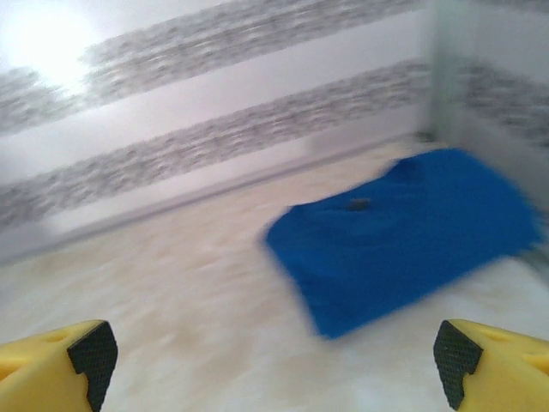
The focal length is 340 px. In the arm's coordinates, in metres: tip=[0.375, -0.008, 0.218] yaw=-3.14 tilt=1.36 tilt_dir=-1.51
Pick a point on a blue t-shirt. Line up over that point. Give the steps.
Blue t-shirt: pixel (412, 232)
Going straight down, the gripper lands: below the picture
Error right in the picture ~ 0.097 m
Error up in the picture ~ 0.197 m
Picture right, in the arm's axes = (cos(yaw), sin(yaw)) = (cos(-3.14), sin(-3.14)) = (-1.000, -0.002)
Picture up, in the arm's axes = (-sin(yaw), cos(yaw)) = (0.002, -1.000)
Move = error right * picture right + error up * picture up = 0.097 * (-1.000, -0.002) + 0.197 * (0.002, -1.000) = (-0.097, -0.197) m
Target = tip + move = (0.375, -0.008) + (-0.097, -0.197) = (0.278, -0.205) m
Length of the move = sqrt((-0.097)**2 + (-0.197)**2) = 0.220 m
Lined up before moving (within 0.02 m)? 0.220 >= 0.02, so no
